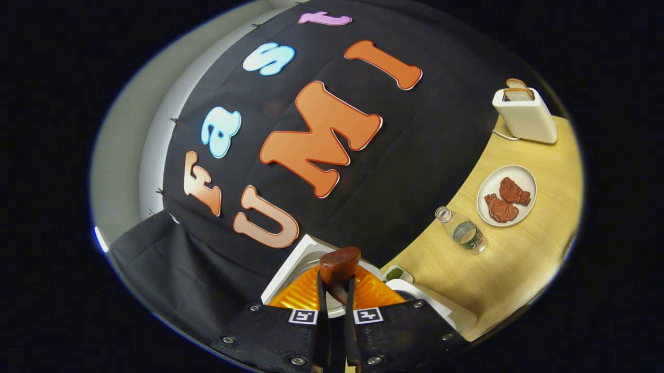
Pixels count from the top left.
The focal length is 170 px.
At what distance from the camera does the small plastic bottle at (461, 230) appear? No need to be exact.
Maybe 26 cm.
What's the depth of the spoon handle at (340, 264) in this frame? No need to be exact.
Somewhere near 10 cm.
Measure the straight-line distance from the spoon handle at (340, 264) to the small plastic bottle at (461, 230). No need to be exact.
That's roughly 31 cm.
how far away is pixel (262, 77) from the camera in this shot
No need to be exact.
Looks like 46 cm.
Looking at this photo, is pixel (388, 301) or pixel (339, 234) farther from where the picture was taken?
Pixel (339, 234) lies farther out.
